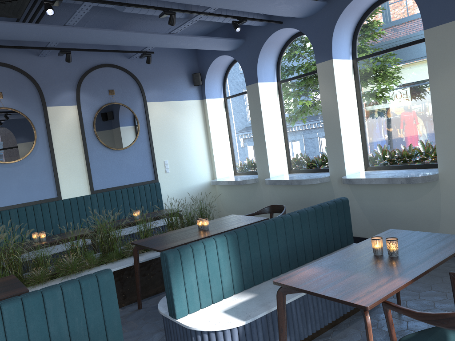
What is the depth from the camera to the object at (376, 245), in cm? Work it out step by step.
Opposite edges: (376, 236), (378, 255)
True size parallel to the image plane ≈ 13.9 cm
Size in pixels = sqrt((378 - 376)^2 + (255 - 236)^2) = 19 px
Focal length ≈ 390 px
Distance from the camera = focal length * true size / size in pixels = 390 * 13.9 / 19 = 285.3 cm
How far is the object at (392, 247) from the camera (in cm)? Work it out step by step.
Opposite edges: (391, 237), (394, 257)
True size parallel to the image plane ≈ 13.7 cm
Size in pixels = sqrt((394 - 391)^2 + (257 - 237)^2) = 20 px
Distance from the camera = focal length * true size / size in pixels = 390 * 13.7 / 20 = 267.1 cm
